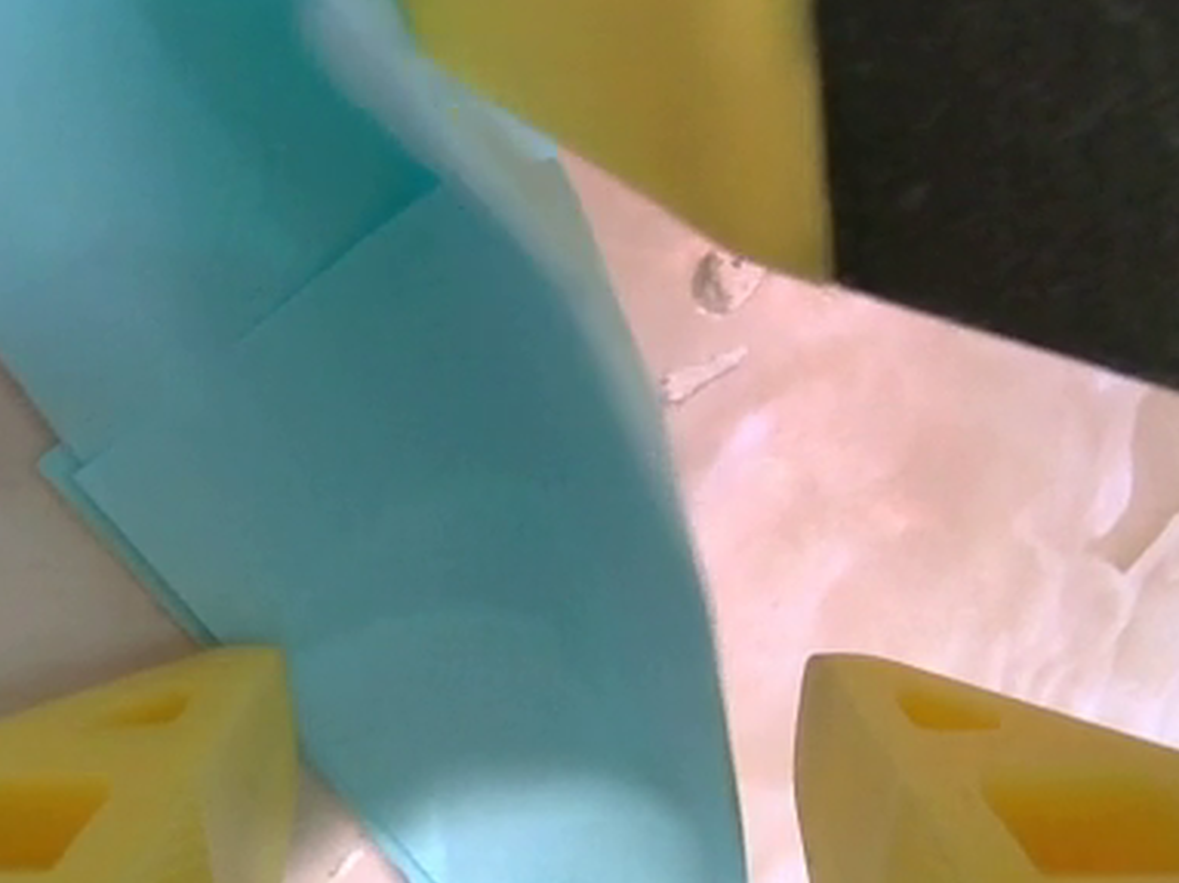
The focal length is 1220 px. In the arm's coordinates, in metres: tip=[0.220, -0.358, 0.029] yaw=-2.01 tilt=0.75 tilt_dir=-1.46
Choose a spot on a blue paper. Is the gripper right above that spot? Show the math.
Blue paper: at (293, 299)
Going straight down, the gripper lands at: (446, 649)
Offset right in the image ≈ -0.014 m
Offset up in the image ≈ 0.031 m
Image right, in the arm's axes = (cos(yaw), sin(yaw)) = (cos(-2.01), sin(-2.01)) = (-0.425, -0.905)
Image up, in the arm's axes = (-sin(yaw), cos(yaw)) = (0.905, -0.425)
Move = offset right × image right + offset up × image up = -0.014 × (-0.425, -0.905) + 0.031 × (0.905, -0.425) = (0.034, -0.001) m
Target = tip + move = (0.220, -0.358) + (0.034, -0.001) = (0.254, -0.359) m
Length of the move = √(0.034² + (-0.001)²) = 0.034 m
Lined up (within 0.02 m)? 0.034 ≥ 0.02, so no
